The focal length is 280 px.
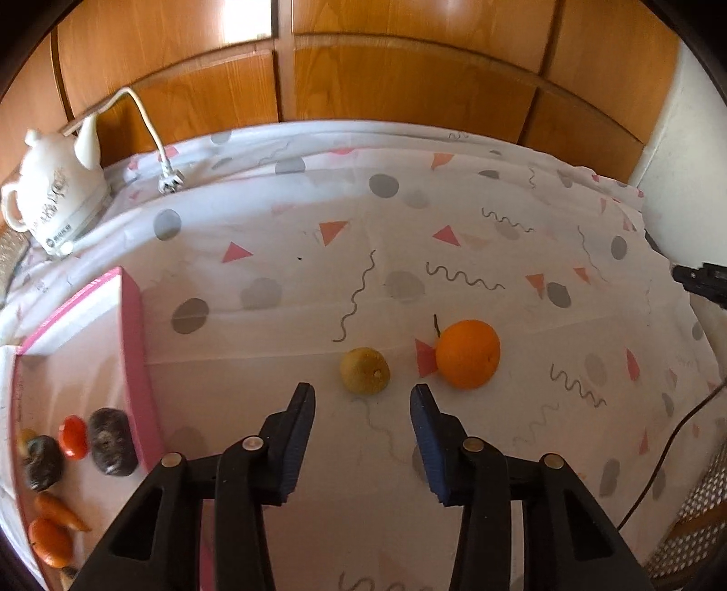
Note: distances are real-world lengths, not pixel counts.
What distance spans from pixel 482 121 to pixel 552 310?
1.066 feet

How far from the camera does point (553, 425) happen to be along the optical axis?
14.7 cm

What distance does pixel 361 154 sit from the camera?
0.251 meters

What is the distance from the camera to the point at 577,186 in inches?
11.19

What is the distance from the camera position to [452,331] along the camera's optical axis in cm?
15.1

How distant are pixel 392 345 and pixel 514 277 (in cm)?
13.4

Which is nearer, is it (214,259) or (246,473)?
(246,473)

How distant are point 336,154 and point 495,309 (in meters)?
0.209

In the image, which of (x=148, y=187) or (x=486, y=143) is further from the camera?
(x=486, y=143)

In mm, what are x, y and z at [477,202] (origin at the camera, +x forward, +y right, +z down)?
(271, 128, -126)

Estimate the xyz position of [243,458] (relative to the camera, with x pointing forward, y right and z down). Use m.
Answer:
(0.065, -0.032, 0.039)

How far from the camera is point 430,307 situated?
0.637 ft

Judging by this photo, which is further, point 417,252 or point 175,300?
point 417,252

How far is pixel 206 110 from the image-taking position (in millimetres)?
265

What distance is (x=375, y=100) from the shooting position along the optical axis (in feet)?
0.983

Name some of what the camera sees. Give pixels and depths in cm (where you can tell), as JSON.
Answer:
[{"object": "pink-rimmed tray", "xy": [132, 318], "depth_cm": 14.8}, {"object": "black cable", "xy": [662, 459]}, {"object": "white kettle", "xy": [52, 200]}, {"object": "orange", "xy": [468, 353], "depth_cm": 14.1}, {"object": "small yellow-green fruit", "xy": [364, 376], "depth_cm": 14.2}]

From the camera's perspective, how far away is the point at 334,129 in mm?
309

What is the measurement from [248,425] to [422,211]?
23.3cm
